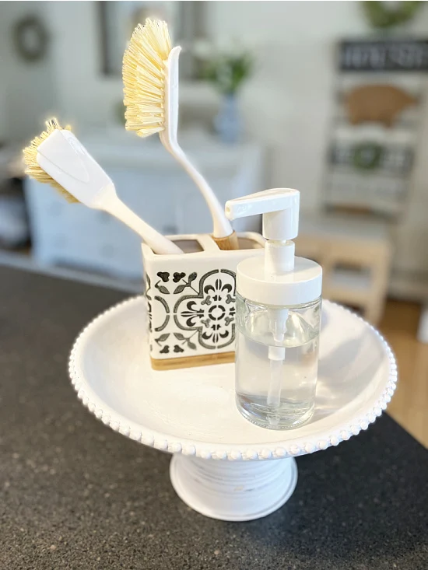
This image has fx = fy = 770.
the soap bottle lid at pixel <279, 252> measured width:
6 centimetres
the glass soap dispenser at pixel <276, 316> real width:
6 centimetres
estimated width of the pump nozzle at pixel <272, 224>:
6 centimetres
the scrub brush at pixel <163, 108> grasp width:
5 centimetres
